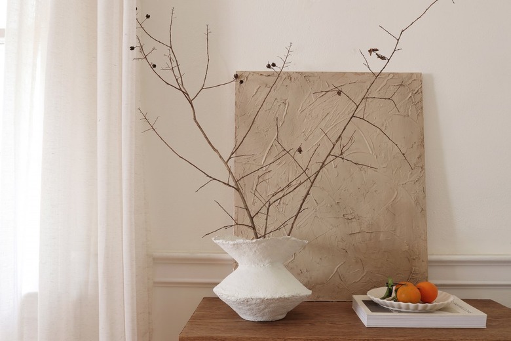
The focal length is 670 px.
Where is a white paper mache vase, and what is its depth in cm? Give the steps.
Pixel: (261, 277)
Edges: (248, 239), (274, 319)
Apparent size = sqrt((274 - 248)**2 + (319 - 239)**2) = 84 px
Real size ~ 20.9 cm
Distance from the camera = focal length * real size / apparent size = 670 * 20.9 / 84 = 166.7 cm
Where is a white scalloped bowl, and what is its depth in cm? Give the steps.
Pixel: (411, 306)
Edges: (369, 297), (450, 303)
Apparent size = sqrt((450 - 369)**2 + (303 - 297)**2) = 81 px
Real size ~ 20.4 cm
Distance from the camera = focal length * real size / apparent size = 670 * 20.4 / 81 = 168.7 cm
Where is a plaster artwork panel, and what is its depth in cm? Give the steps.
Pixel: (352, 181)
Edges: (293, 73), (383, 284)
Apparent size = sqrt((383 - 293)**2 + (284 - 73)**2) = 229 px
Real size ~ 66.4 cm
Distance from the camera = focal length * real size / apparent size = 670 * 66.4 / 229 = 194.3 cm
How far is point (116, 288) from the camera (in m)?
1.74
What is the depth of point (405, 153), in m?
1.96
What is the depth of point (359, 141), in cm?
196.3
